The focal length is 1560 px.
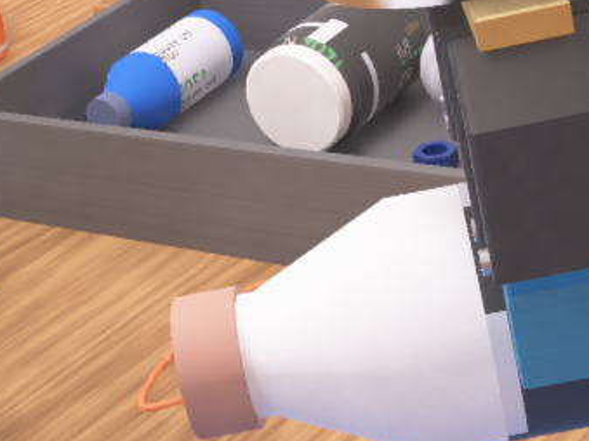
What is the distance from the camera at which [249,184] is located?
3.003 ft

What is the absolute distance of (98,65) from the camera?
3.785 ft

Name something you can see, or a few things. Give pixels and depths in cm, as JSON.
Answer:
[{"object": "nut", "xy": [436, 153], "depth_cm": 101.5}]

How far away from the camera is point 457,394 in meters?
0.298

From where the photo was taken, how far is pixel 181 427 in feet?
2.613

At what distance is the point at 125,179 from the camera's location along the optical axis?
3.174 ft
